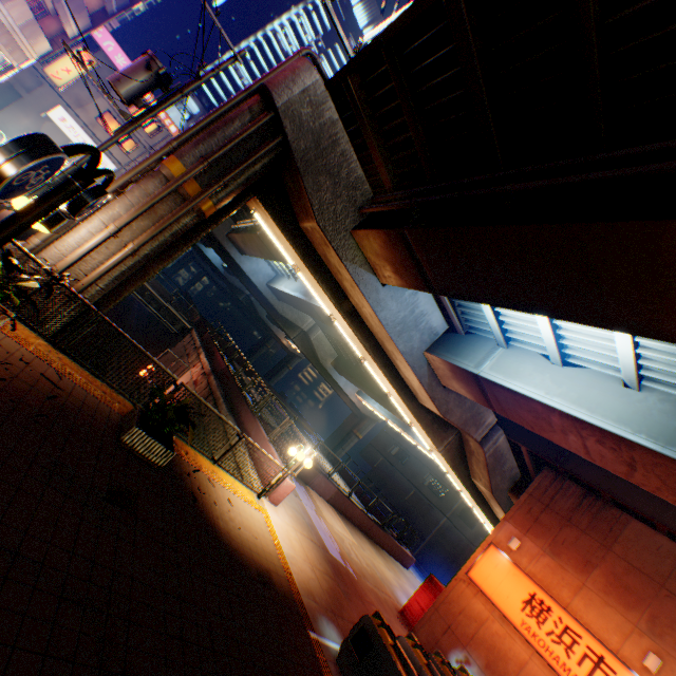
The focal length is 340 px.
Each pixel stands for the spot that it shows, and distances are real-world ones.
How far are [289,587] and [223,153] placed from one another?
1060cm

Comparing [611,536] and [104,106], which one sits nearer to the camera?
[611,536]

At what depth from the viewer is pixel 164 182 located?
8.33 metres

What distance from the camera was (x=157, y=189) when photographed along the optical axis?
27.2ft

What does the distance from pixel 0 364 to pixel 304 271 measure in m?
8.23

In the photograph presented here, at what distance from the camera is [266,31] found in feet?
199

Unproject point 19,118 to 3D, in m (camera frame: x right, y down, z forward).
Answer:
(-28.34, -19.50, 30.08)

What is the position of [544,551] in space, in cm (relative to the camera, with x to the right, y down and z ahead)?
(784, 812, 1284)

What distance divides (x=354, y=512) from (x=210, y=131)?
20.9 metres

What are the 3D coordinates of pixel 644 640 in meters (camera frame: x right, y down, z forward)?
(9.16, 9.04, 10.09)

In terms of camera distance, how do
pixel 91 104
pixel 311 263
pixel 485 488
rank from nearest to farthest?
pixel 311 263, pixel 485 488, pixel 91 104

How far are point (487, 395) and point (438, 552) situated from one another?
36.4 metres

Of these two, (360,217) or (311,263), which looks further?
(311,263)

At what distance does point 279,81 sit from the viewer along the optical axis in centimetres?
845

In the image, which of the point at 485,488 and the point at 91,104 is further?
the point at 91,104

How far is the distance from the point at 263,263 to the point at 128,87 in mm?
20740

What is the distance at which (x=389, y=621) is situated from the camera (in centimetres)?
1206

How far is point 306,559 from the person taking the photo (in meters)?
10.2

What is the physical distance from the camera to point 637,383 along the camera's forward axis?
25.3 ft

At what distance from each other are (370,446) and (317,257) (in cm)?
4682

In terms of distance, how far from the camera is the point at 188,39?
5591 centimetres

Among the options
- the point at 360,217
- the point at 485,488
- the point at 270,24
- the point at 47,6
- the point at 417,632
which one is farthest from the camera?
the point at 270,24

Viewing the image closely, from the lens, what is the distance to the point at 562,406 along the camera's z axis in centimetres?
857
